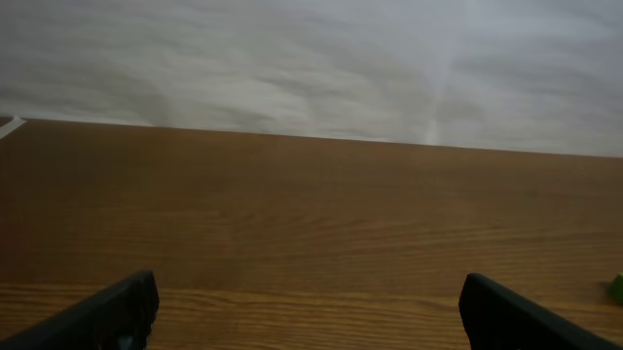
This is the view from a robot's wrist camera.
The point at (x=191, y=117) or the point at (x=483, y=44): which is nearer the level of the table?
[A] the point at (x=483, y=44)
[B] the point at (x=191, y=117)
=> [B] the point at (x=191, y=117)
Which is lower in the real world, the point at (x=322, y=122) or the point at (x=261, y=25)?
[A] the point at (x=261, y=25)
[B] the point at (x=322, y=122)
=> [B] the point at (x=322, y=122)
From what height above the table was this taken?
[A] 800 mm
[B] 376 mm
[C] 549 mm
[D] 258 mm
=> [D] 258 mm
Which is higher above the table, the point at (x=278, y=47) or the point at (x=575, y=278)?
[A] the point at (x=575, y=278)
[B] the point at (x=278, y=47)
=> [B] the point at (x=278, y=47)
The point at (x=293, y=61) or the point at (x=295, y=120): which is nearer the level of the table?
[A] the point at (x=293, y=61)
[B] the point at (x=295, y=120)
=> [B] the point at (x=295, y=120)
